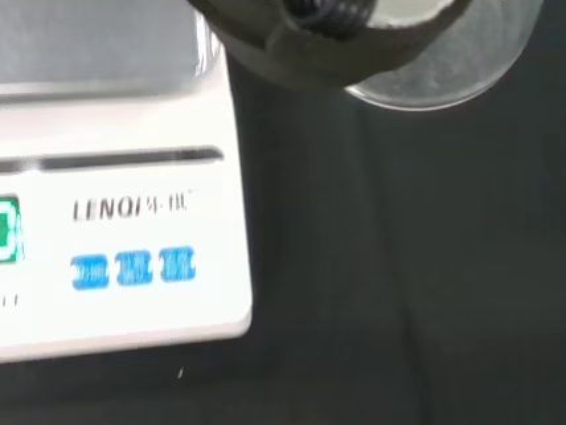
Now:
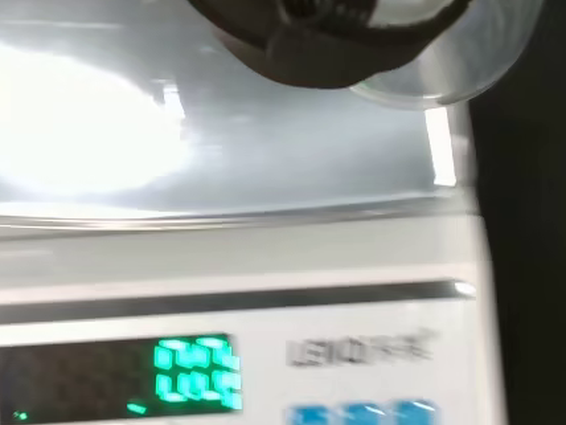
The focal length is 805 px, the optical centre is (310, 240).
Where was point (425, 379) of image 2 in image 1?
[189, 228]
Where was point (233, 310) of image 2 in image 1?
[20, 174]
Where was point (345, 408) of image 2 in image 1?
[120, 255]
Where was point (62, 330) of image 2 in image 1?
out of view
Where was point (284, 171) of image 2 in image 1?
[64, 56]
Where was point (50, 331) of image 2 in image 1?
out of view
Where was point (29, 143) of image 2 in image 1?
out of view
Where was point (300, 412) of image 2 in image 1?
[83, 259]
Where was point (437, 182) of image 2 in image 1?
[194, 66]
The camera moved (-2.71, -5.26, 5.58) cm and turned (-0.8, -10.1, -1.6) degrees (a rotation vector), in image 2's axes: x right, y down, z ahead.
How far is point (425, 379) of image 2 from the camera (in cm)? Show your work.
In image 1: (189, 228)
Lens distortion: small
With the camera's turn undone = (189, 228) rotated by (0.8, 10.1, 1.6) degrees = (332, 216)
Shift in y = 216 - 379 = -163 px
Pixels from centre = 216 - 240 = -24 px
Depth = (focal length * move down - pixels from centre * move ahead) / shift = (805 * (-5.26) - (-24) * 5.58) / (-163) = (-4234.3 - (-133.92)) / (-163) = -4100.38 / (-163) = 25.2 cm
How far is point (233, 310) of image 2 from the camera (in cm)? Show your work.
In image 1: (20, 174)
Lens distortion: small
With the camera's turn undone = (20, 174) rotated by (0.8, 10.1, 1.6) degrees = (174, 160)
Shift in y = 160 - 310 = -150 px
Pixels from centre = 160 - 240 = -80 px
Depth = (focal length * move down - pixels from centre * move ahead) / shift = (805 * (-5.26) - (-80) * 5.58) / (-150) = (-4234.3 - (-446.4)) / (-150) = -3787.9 / (-150) = 25.3 cm
